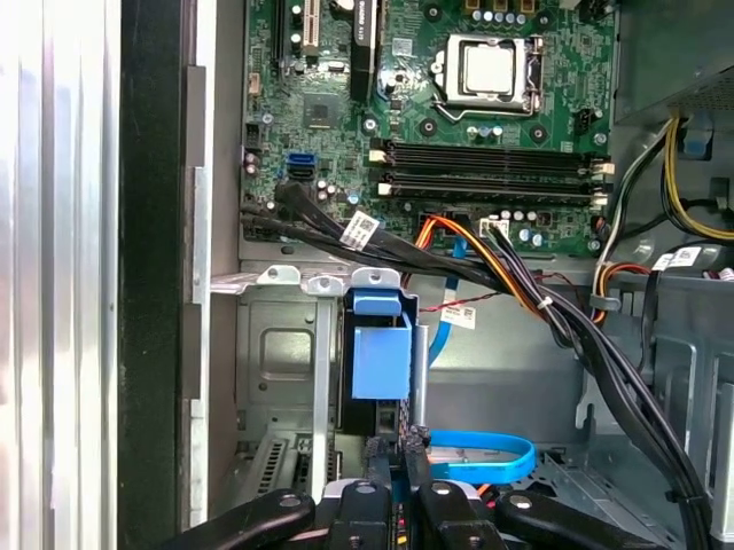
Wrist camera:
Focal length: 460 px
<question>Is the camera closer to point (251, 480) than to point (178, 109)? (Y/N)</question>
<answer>N</answer>
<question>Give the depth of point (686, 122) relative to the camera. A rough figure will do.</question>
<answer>30 centimeters</answer>
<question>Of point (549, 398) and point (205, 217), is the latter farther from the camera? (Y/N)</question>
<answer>N</answer>
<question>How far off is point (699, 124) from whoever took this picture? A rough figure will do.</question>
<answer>31 centimeters</answer>
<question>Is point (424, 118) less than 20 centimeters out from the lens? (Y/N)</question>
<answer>N</answer>
